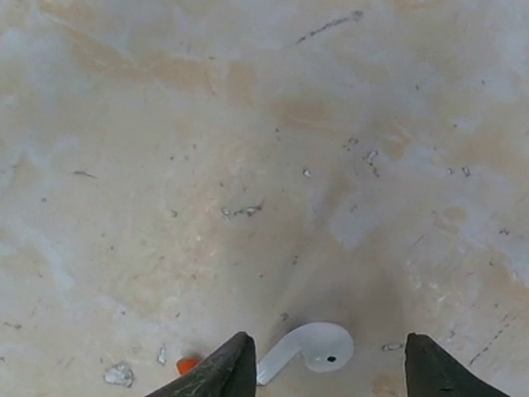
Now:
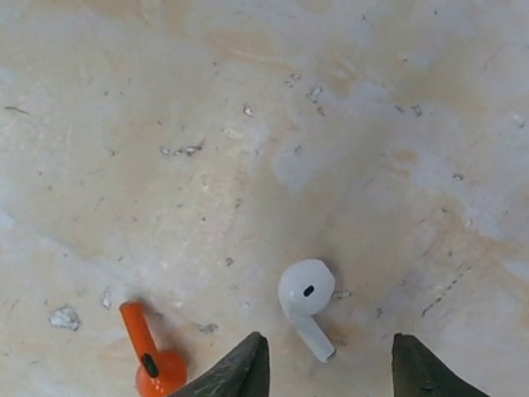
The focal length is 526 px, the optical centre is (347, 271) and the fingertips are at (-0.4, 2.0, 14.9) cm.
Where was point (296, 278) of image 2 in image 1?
[348, 332]
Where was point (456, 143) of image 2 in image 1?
[502, 201]
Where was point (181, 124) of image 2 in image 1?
[242, 186]
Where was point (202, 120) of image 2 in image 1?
[263, 182]
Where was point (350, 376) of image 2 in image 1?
out of view
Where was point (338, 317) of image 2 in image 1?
[389, 368]
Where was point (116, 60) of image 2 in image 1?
[183, 128]
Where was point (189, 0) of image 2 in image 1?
[255, 72]
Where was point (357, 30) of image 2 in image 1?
[411, 98]
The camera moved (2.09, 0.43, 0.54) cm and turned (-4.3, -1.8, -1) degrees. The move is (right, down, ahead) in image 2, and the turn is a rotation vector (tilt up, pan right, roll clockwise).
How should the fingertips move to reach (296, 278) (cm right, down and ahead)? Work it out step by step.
In image 1: (348, 332)
Lens distortion: small
Corrected for the turn = (348, 332) rotated by (4.3, 1.8, 1) degrees = (364, 292)
Disparity in x = 364 - 296 = 68 px
Pixels from centre = 364 - 347 = 17 px
Depth = (focal length · move right - pixels from centre · move ahead) / disparity = (526 · 2.09 - 17 · 0.54) / 68 = (1099.34 - 9.18) / 68 = 1090.16 / 68 = 16.0 cm
Right of the camera = (x - centre x) · depth / focal length = (296 - 347) · 16.0 / 526 = -1.6 cm
Down from the camera = (y - centre y) · depth / focal length = (278 - 271) · 16.0 / 526 = 0.2 cm
Offset = (right, down, depth) - fingertips = (-1.6, 0.2, 16.0) - (-0.4, 2.0, 14.9) = (-1.2, -1.8, 1.1) cm
Would closing now pinch that exact spot? no
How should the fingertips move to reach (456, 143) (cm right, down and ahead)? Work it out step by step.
In image 1: (502, 201)
Lens distortion: small
Corrected for the turn = (502, 201) rotated by (4.3, 1.8, 1) degrees = (524, 162)
Disparity in x = 524 - 456 = 68 px
Pixels from centre = 524 - 347 = 177 px
Depth = (focal length · move right - pixels from centre · move ahead) / disparity = (526 · 2.09 - 177 · 0.54) / 68 = (1099.34 - 95.58) / 68 = 1003.76 / 68 = 14.8 cm
Right of the camera = (x - centre x) · depth / focal length = (456 - 347) · 14.8 / 526 = 3.1 cm
Down from the camera = (y - centre y) · depth / focal length = (143 - 271) · 14.8 / 526 = -3.6 cm
Offset = (right, down, depth) - fingertips = (3.1, -3.6, 14.8) - (-0.4, 2.0, 14.9) = (3.5, -5.6, -0.1) cm
Would closing now pinch that exact spot? no
